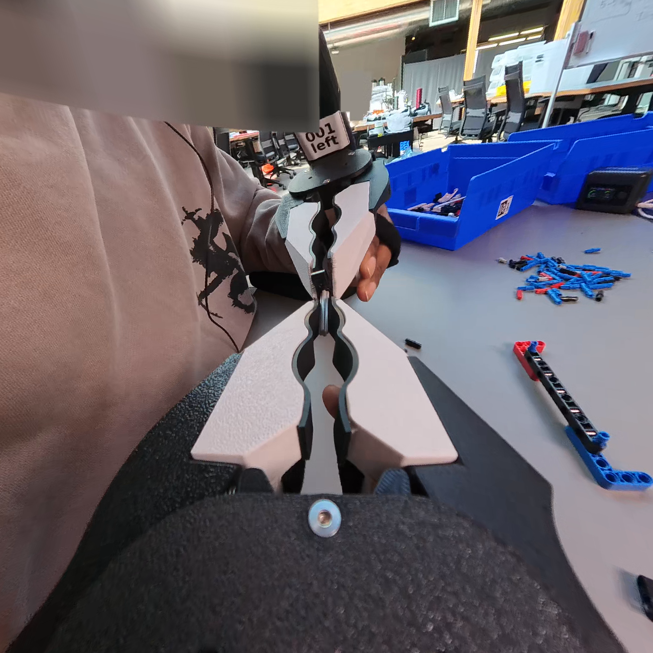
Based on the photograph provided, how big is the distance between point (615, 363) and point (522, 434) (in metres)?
0.11

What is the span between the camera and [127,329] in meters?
0.19

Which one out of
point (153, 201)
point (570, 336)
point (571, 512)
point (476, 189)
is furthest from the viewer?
point (476, 189)

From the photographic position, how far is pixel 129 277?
19.4 centimetres

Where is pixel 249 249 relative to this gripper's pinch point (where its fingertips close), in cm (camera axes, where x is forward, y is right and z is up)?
(23.9, -11.1, 9.6)

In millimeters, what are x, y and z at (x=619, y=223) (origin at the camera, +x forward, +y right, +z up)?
(413, 442, 154)

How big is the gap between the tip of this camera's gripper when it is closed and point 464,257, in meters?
0.33

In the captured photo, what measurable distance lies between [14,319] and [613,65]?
5.74 metres

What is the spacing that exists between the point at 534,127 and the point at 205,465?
4.05m

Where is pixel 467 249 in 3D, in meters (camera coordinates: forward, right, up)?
(0.417, 0.214, 0.117)

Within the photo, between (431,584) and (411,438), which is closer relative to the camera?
(431,584)

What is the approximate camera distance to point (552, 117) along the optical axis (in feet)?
9.27

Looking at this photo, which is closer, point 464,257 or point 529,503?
point 529,503

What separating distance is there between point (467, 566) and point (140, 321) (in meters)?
0.22

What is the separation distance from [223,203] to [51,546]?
0.35 meters

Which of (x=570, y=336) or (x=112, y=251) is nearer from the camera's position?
(x=112, y=251)

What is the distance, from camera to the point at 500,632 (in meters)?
0.04

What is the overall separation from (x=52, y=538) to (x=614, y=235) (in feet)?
2.12

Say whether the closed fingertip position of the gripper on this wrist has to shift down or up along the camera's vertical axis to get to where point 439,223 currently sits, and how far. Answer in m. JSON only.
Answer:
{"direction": "up", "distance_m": 0.136}

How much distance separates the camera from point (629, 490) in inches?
6.01

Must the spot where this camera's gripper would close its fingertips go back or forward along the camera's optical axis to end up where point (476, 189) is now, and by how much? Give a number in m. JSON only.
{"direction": "forward", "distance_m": 0.212}

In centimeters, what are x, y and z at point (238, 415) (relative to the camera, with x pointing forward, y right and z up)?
(7.3, -2.4, -2.4)

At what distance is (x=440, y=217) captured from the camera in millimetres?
396

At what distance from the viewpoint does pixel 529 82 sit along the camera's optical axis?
328.8 centimetres

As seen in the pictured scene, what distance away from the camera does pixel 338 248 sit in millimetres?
158

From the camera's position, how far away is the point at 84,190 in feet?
0.55

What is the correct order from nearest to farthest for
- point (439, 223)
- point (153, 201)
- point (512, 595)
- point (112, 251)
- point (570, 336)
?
point (512, 595) → point (112, 251) → point (153, 201) → point (570, 336) → point (439, 223)
